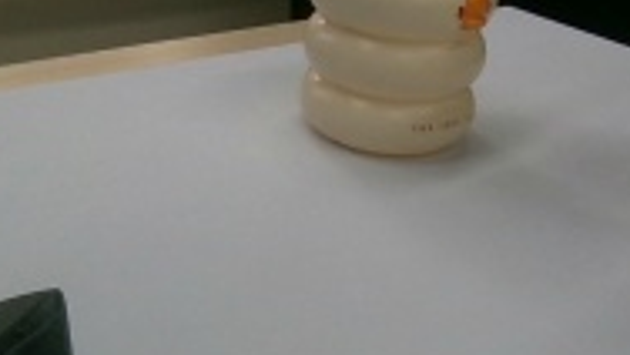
Is point [467, 272] at less than 67 cm from the camera? Reply YES or NO. Answer: YES.
I want to know how far point [226, 219] is from the camera. Report lengths in cm. No need to be exact. Answer: 33 cm.
How far is point [55, 256] from me, looking through this camera, in cm? No need to be exact. Answer: 30 cm.
Is point [326, 216] at a shallower depth than point [182, 282]? Reply YES or NO. Answer: NO.
Tell me if point [497, 15] is beyond 100 cm from the camera. Reply YES or NO. Answer: NO.
